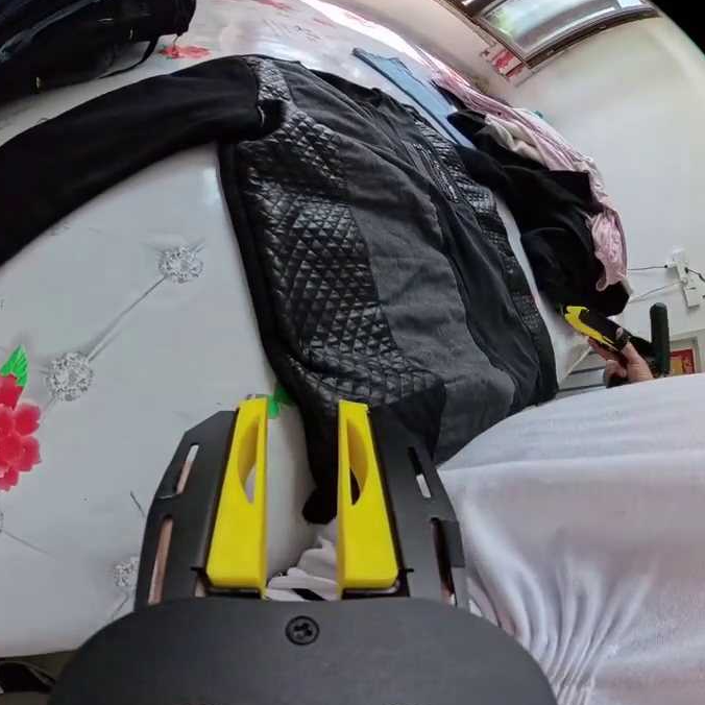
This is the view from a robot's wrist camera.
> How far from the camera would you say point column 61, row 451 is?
around 13.0 centimeters
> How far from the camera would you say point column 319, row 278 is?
around 27.5 centimeters
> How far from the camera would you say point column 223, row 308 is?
around 23.4 centimeters
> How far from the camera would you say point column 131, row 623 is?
around 2.9 centimeters
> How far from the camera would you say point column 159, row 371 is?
around 19.0 centimeters
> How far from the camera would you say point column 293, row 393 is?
around 23.9 centimeters
